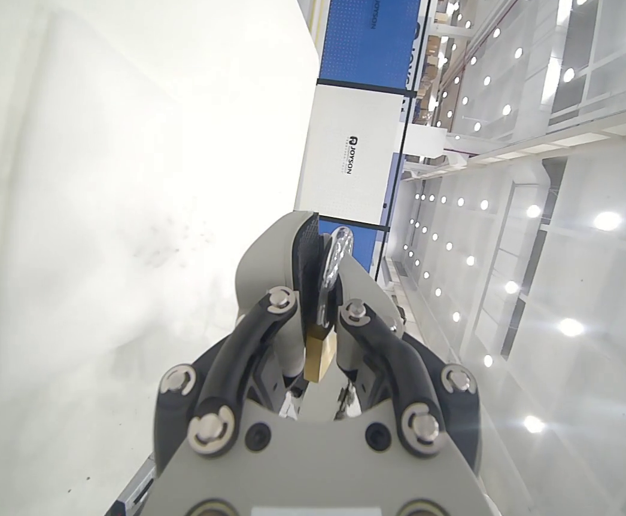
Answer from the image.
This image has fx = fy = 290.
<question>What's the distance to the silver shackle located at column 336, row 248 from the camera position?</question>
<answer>around 0.11 m</answer>
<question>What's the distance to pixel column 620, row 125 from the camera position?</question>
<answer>around 3.01 m</answer>
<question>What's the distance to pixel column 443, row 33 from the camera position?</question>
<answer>around 5.59 m</answer>
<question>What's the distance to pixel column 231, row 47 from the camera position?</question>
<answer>around 0.27 m</answer>
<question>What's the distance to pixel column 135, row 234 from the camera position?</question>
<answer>around 0.22 m</answer>
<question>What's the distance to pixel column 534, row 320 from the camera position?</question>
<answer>around 4.35 m</answer>
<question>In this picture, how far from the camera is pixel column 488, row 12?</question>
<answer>around 4.95 m</answer>
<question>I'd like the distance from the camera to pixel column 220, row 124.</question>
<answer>around 0.29 m</answer>
